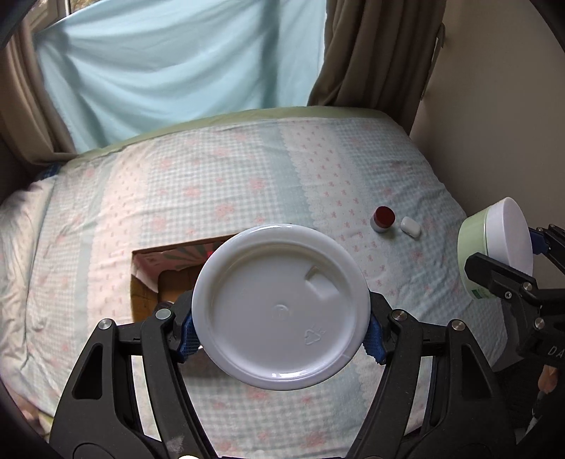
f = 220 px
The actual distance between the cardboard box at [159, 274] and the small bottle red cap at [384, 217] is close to 526 mm.
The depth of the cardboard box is 406 mm.
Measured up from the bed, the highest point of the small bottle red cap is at 34 mm.
